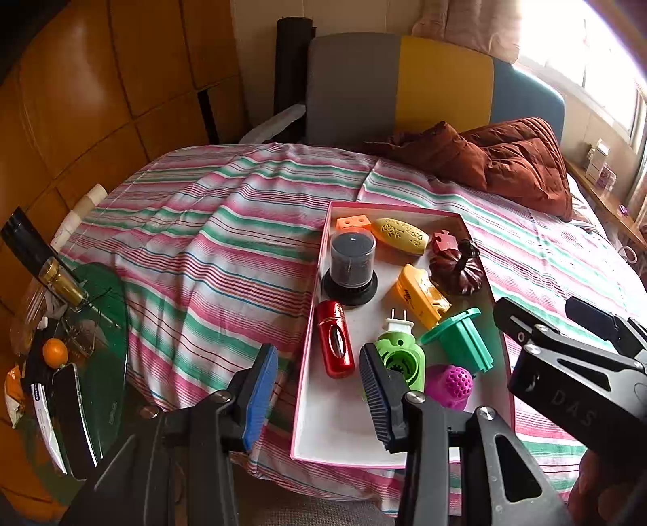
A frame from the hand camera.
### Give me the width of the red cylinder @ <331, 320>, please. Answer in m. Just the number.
0.025

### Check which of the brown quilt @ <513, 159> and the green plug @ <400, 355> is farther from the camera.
brown quilt

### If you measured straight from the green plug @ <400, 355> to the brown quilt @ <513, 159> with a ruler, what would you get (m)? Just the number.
0.542

